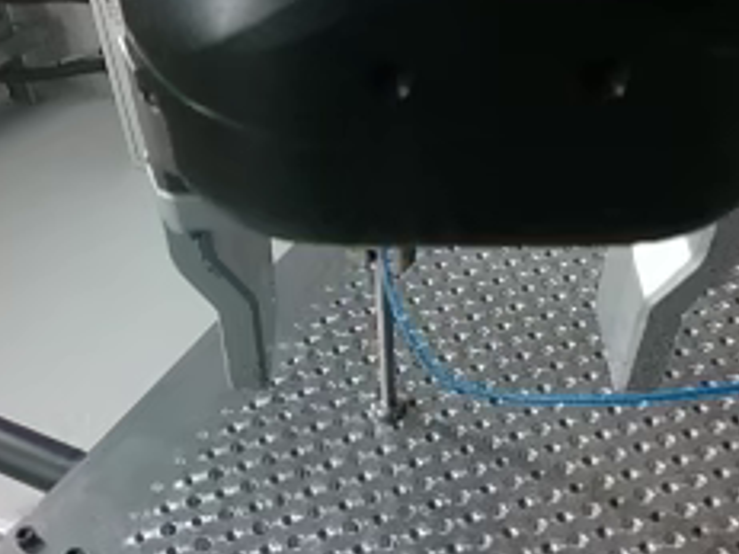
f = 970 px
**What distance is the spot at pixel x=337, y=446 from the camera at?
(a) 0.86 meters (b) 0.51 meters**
b

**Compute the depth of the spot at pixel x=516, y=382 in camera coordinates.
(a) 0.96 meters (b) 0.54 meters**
b

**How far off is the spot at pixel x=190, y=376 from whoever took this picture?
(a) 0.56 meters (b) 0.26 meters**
a

